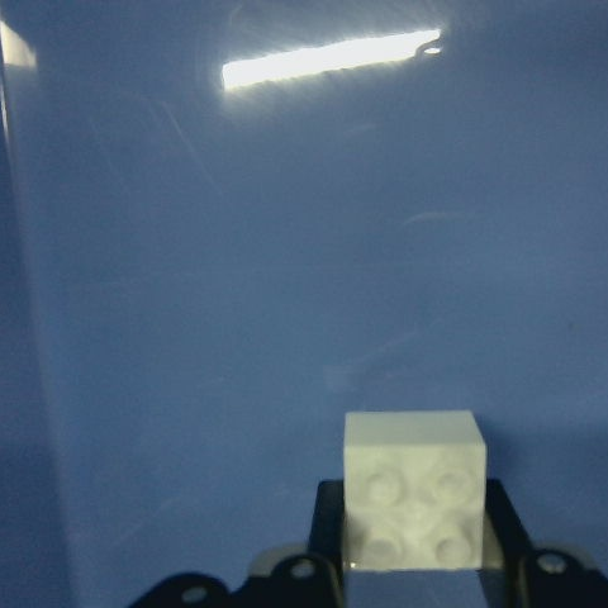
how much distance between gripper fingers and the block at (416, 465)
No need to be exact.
about 4 centimeters
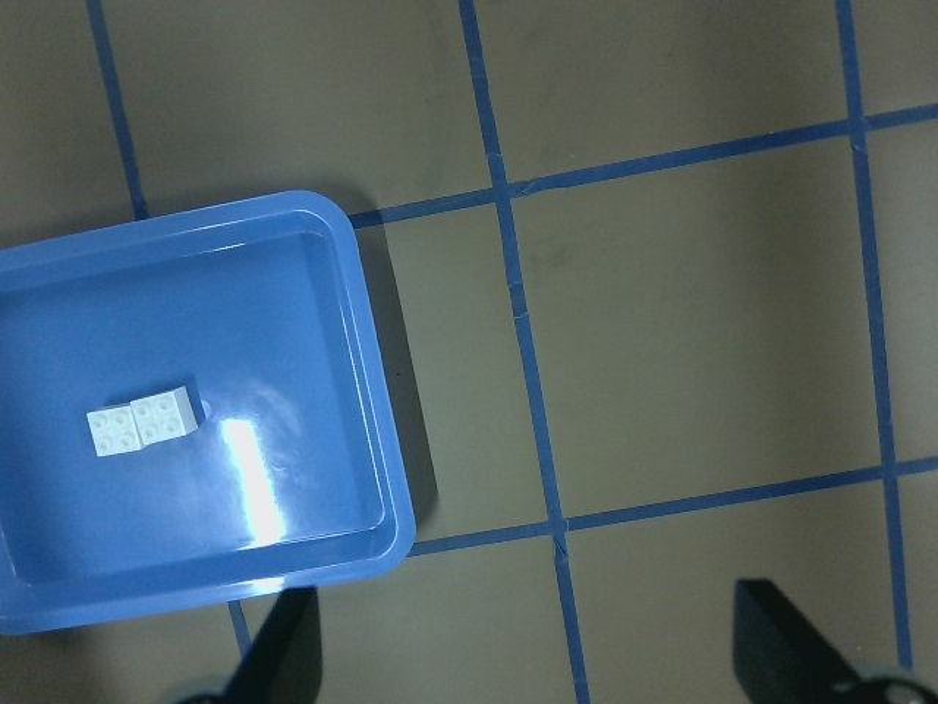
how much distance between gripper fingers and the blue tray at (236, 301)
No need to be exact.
about 37 centimeters
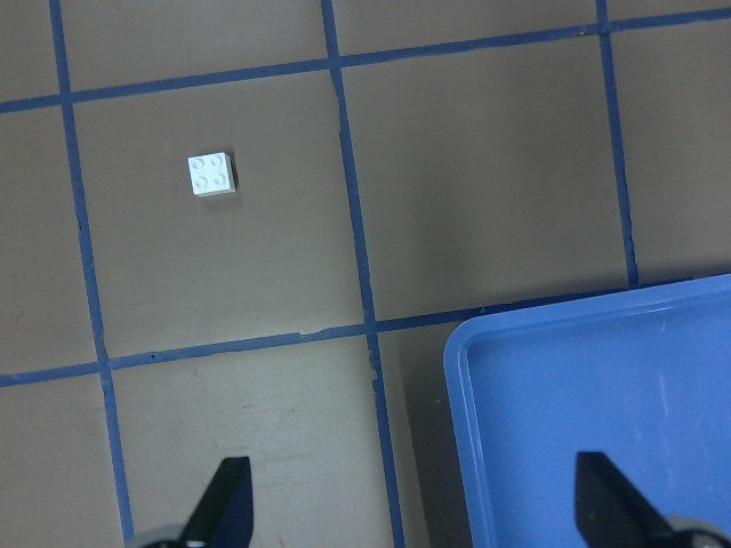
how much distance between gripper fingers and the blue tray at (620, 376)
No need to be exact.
about 38 centimeters
